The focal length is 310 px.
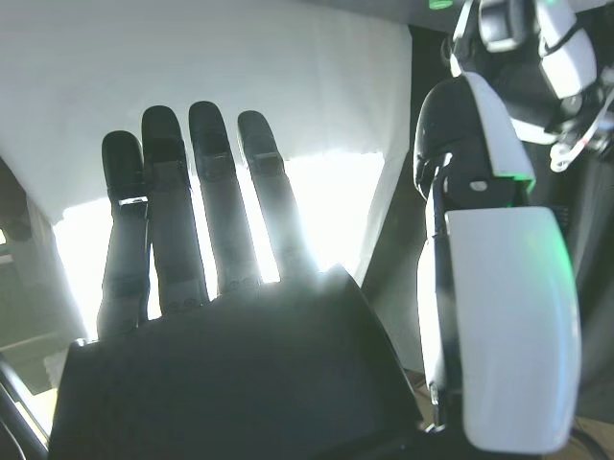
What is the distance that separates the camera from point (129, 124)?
0.348 meters

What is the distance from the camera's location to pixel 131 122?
0.349 m
